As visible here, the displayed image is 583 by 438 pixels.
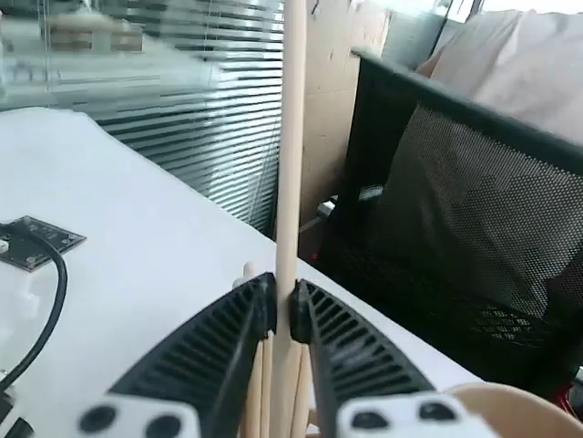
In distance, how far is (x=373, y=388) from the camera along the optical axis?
0.084m

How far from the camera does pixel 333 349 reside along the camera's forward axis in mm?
95

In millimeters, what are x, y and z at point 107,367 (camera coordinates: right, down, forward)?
(-134, 116, 313)

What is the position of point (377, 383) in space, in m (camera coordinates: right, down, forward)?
(0.019, 0.035, 0.085)

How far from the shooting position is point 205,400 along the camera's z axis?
0.082 m

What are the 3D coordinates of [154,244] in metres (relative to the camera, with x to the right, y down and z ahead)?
(-0.137, 0.033, 0.432)

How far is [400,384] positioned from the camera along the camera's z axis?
0.084 metres

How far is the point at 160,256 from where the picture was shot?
41.9 cm

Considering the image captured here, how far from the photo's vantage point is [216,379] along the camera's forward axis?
3.43 inches

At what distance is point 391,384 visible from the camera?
0.277ft

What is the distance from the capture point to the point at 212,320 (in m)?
0.105

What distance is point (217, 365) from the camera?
0.298 feet
